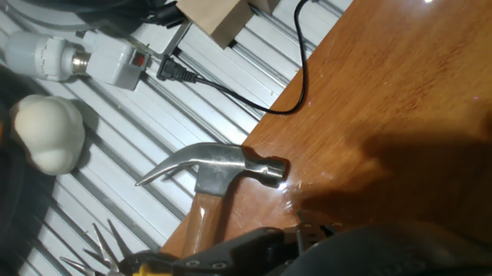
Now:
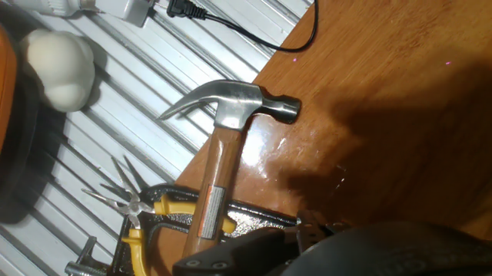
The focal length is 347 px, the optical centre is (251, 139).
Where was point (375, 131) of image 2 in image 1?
[373, 198]
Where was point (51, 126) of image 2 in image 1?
[41, 188]
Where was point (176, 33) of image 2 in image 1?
[168, 95]
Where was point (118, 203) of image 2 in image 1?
[97, 273]
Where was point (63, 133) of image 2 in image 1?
[52, 196]
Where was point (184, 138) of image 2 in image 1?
[170, 202]
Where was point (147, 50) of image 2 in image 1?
[138, 113]
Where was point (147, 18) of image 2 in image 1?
[139, 82]
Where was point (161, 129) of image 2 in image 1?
[148, 193]
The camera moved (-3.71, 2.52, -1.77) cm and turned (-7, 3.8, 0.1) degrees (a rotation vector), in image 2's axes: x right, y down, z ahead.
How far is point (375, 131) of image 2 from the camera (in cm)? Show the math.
Match in image 1: (373, 198)
Lens distortion: small
Corrected for the turn = (373, 198) rotated by (7, -3.8, -0.1) degrees = (346, 154)
Disparity in x = 346 - 375 = -29 px
Pixels from centre = 346 - 251 = 95 px
Depth = (focal length * move right - pixels from centre * move ahead) / disparity = (347 * (-3.71) - 95 * (-1.77)) / (-29) = (-1287.37 - (-168.15)) / (-29) = -1119.22 / (-29) = 38.6 cm
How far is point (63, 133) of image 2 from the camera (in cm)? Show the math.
Match in image 1: (52, 196)
Lens distortion: small
Corrected for the turn = (52, 196) rotated by (7, -3.8, -0.1) degrees = (23, 155)
Disparity in x = 23 - 63 = -40 px
Pixels from centre = 23 - 251 = -228 px
Depth = (focal length * move right - pixels from centre * move ahead) / disparity = (347 * (-3.71) - (-228) * (-1.77)) / (-40) = (-1287.37 - 403.56) / (-40) = -1690.93 / (-40) = 42.3 cm
